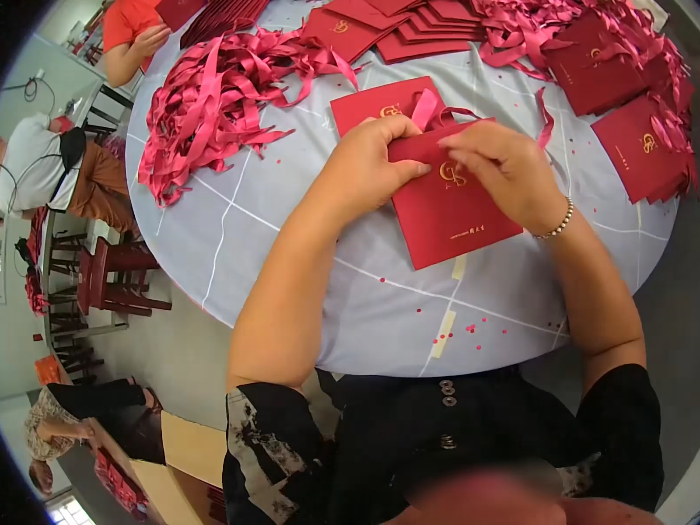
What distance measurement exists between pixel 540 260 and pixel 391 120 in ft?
0.778

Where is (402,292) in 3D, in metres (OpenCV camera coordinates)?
(0.058, 0.033, 0.293)

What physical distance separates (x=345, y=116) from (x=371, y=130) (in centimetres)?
12.9

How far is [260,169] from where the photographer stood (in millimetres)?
333

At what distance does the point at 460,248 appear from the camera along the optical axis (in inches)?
11.06

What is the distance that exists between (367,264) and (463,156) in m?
0.154

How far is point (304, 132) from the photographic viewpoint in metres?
0.323

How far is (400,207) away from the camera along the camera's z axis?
27.2 centimetres

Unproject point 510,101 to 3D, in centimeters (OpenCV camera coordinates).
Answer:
(21.8, -22.9, 27.8)

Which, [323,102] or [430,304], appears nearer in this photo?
[430,304]

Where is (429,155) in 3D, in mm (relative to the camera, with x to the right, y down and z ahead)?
(79, -109, 251)

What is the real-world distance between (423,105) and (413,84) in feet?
0.222

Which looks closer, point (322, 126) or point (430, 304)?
point (430, 304)

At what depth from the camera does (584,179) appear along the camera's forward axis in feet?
0.827

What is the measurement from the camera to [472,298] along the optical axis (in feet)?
0.921

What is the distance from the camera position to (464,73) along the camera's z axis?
280 mm

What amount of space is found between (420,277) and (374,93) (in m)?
0.242

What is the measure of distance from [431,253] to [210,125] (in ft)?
1.092

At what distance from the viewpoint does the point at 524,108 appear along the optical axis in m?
0.270

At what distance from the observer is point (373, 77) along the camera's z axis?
0.311m

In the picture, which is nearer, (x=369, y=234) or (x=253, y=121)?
(x=369, y=234)
